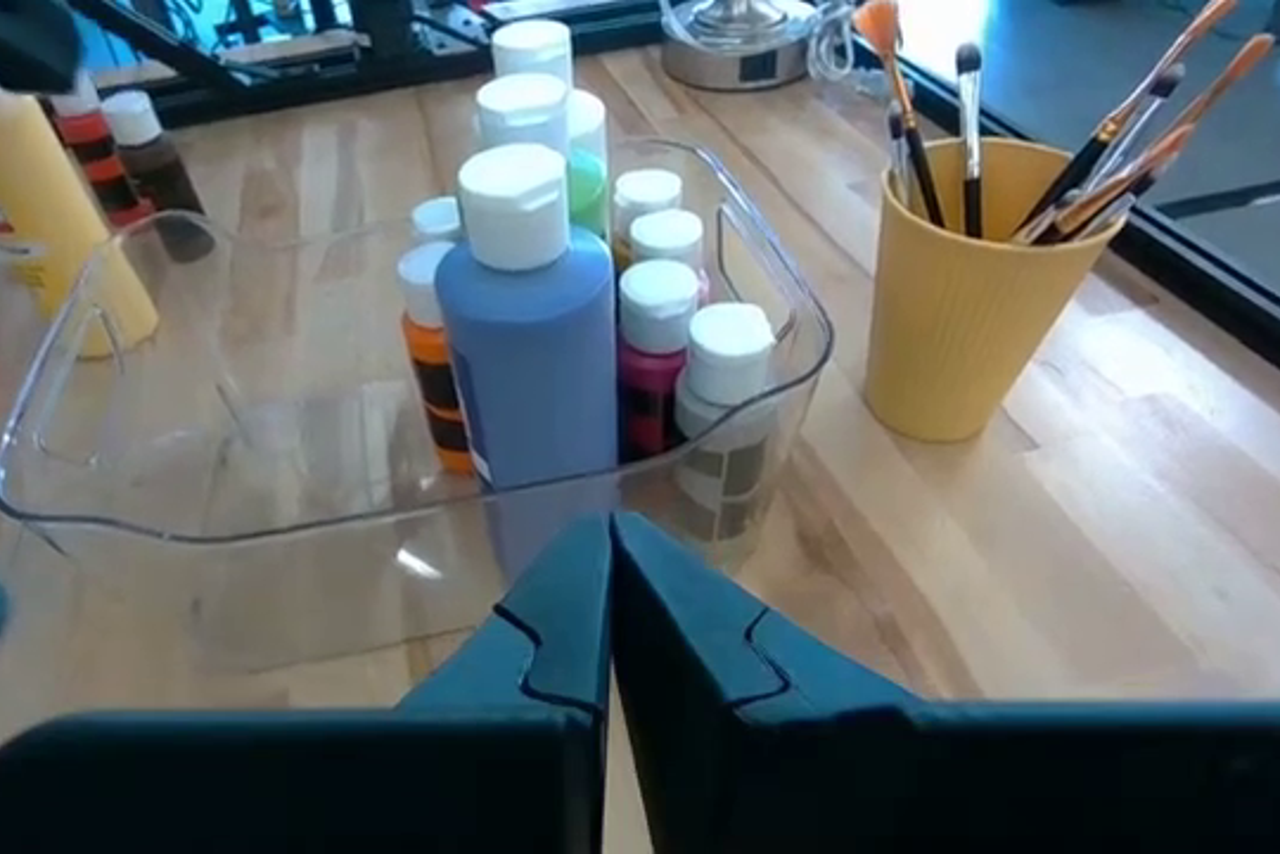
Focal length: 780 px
If the yellow cup were pushed a little toward the left edge of the frame, would it get farther from the centre? Return JSON. Answer: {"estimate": "no"}
A person stands opposite the camera, facing it. Is 'reach right from the yellow cup' the right advice for getting the white cap at pixel (513, 176)? Return JSON. Answer: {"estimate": "yes"}
